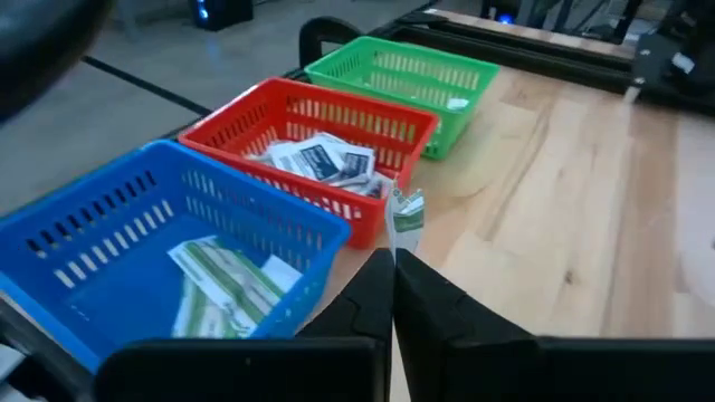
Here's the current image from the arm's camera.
Quick one: depth of the surface at (403, 302)?
A. 5 cm B. 2 cm C. 3 cm D. 9 cm
D.

Identify the one closer to the camera: the surface at (402, 63) or the surface at (248, 190).
A. the surface at (402, 63) B. the surface at (248, 190)
B.

What's the camera depth reading for the surface at (625, 133)?
A. 37 cm B. 54 cm C. 78 cm
A.

Tell which is farther away: the surface at (473, 97) or the surface at (593, 80).
A. the surface at (473, 97) B. the surface at (593, 80)
B.

I want to know how far the surface at (696, 268) is from the camera.
A. 13 cm B. 24 cm
B.

The surface at (403, 302) from the surface at (593, 80), distance?
A. 29 cm B. 49 cm
B.

